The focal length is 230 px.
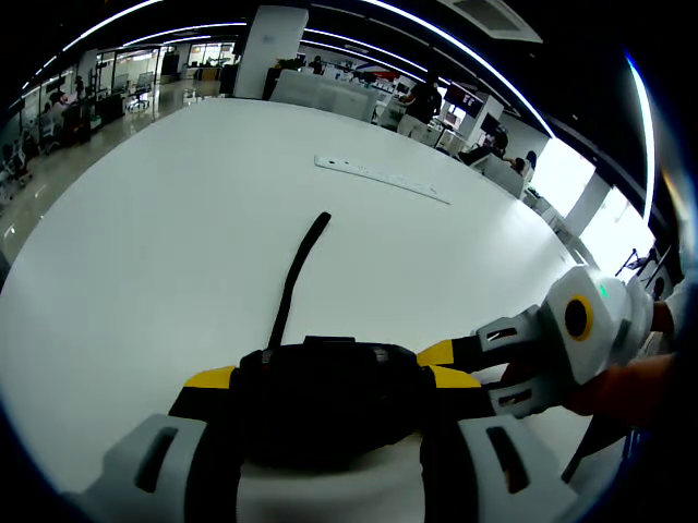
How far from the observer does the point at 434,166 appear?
657 millimetres

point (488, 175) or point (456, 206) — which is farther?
point (488, 175)

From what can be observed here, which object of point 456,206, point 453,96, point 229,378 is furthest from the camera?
point 453,96

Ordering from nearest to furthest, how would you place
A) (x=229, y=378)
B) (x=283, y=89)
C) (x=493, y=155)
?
1. (x=229, y=378)
2. (x=283, y=89)
3. (x=493, y=155)

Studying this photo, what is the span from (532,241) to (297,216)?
808 millimetres

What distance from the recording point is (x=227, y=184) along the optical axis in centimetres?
25.9

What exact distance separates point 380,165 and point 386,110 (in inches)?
112.47

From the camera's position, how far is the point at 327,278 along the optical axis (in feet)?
0.684

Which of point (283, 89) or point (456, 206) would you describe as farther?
point (283, 89)

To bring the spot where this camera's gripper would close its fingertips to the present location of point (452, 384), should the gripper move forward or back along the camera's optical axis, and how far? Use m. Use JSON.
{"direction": "back", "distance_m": 0.030}

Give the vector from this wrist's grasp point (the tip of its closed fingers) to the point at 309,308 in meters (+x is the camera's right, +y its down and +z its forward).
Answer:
(-0.029, -0.025, 0.066)

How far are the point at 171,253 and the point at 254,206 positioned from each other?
11.1cm

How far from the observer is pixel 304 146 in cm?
41.9

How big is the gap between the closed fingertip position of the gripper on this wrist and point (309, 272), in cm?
11.0

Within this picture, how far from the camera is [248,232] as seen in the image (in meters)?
0.215

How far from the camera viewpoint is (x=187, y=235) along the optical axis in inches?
7.36

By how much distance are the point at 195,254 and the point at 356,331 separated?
15.7 cm

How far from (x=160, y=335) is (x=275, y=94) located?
3.300ft

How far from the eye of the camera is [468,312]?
0.782 feet

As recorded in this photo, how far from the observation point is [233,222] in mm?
218

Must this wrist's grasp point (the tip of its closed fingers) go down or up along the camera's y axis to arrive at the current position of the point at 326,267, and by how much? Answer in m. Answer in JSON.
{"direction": "up", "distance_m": 0.058}

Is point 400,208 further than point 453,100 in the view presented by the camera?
No

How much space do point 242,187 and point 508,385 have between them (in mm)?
344

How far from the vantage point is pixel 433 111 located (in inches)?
86.40

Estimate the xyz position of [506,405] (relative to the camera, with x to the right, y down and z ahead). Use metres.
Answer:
(0.114, 0.095, 0.105)

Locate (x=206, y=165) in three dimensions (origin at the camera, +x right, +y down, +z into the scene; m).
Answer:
(-0.202, -0.154, 0.279)

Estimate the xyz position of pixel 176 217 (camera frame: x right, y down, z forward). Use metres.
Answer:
(-0.177, -0.054, 0.197)
